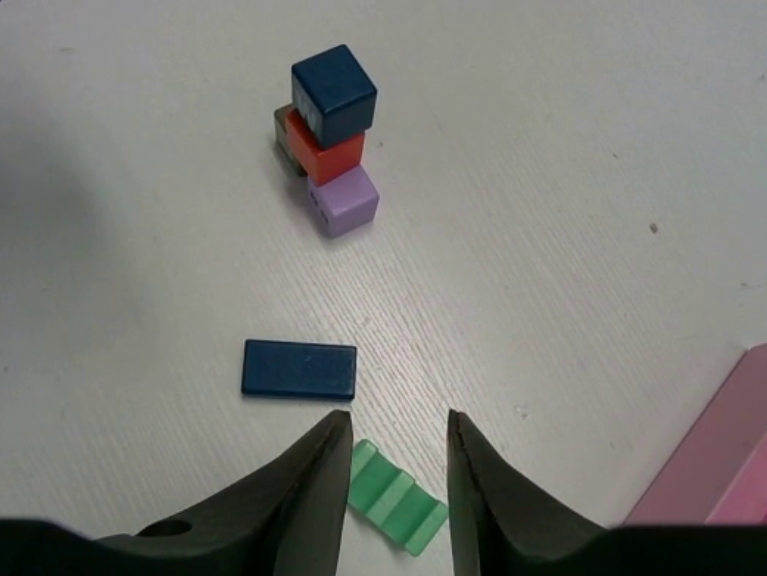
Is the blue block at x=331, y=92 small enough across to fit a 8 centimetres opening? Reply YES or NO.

YES

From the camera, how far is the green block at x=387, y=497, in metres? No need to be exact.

~0.29 metres

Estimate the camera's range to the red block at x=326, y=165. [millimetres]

~297 millimetres

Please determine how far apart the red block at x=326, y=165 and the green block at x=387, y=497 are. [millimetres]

~173 millimetres

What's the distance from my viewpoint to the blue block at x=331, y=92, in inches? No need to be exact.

~10 inches

